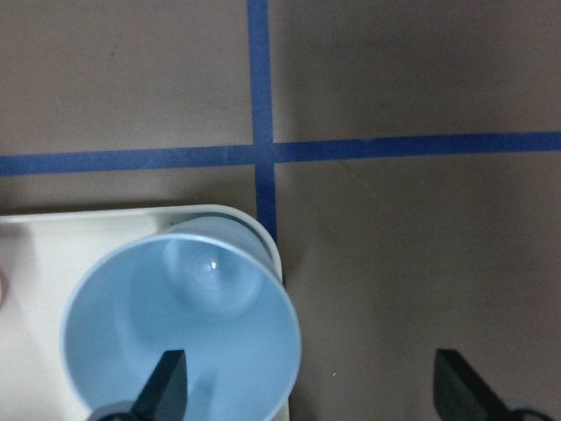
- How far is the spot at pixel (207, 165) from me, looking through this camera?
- 201 mm.
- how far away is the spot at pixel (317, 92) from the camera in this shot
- 196 mm.
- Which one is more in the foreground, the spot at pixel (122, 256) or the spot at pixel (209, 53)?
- The spot at pixel (122, 256).
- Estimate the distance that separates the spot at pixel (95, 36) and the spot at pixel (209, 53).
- 52 mm.
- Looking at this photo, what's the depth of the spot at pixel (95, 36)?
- 187 mm.
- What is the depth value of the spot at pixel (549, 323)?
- 225 mm.
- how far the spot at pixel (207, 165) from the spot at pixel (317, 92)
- 64 mm.
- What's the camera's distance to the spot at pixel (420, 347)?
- 225 mm.
